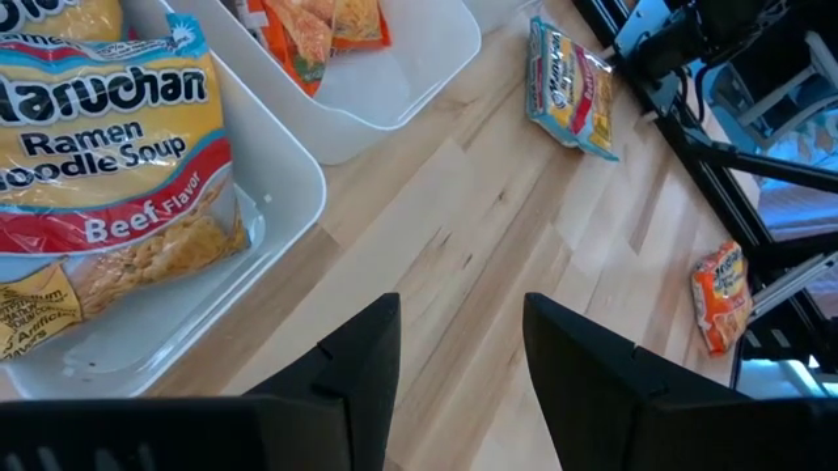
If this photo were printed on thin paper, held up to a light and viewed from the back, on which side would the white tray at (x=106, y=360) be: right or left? right
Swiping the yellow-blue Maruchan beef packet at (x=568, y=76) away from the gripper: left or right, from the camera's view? right
